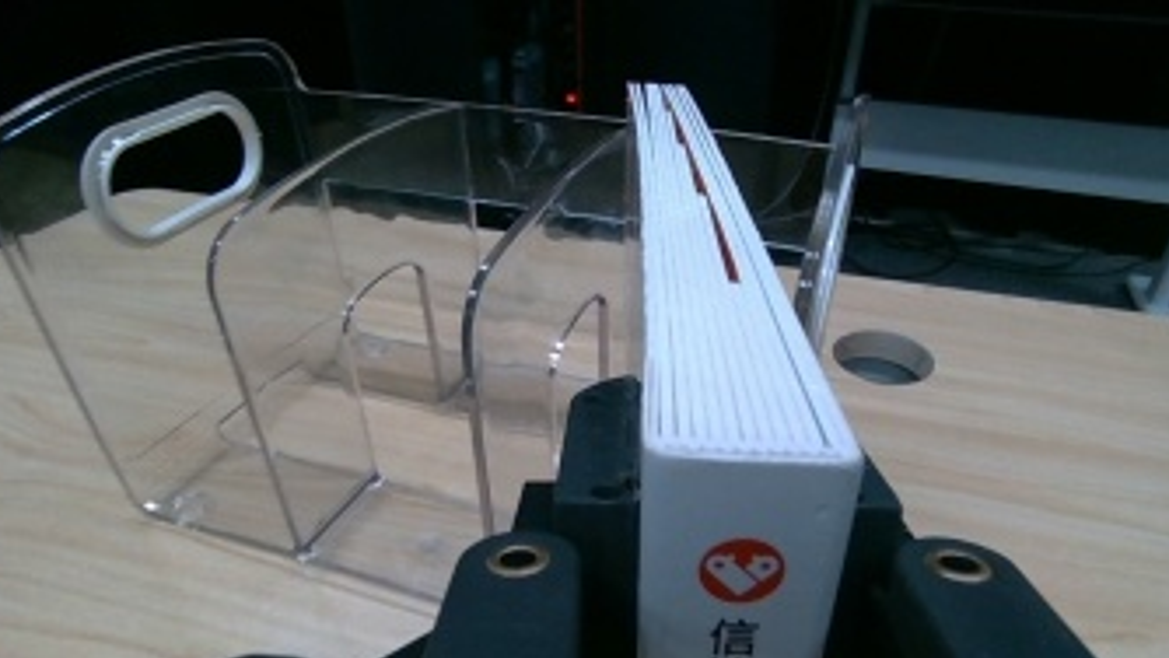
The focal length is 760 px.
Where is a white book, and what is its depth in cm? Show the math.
Position in the image: (750, 442)
Edge pixels: (643, 462), (860, 461)
Apparent size = sqrt((860 - 643)^2 + (462 - 461)^2) = 217 px
Actual size ≈ 1.9 cm
Distance = focal length * actual size / apparent size = 760 * 1.9 / 217 = 6.7 cm
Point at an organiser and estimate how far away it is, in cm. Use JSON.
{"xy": [330, 306], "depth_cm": 25.9}
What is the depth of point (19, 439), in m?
0.34
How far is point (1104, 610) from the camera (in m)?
0.26
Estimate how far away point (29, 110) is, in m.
0.23
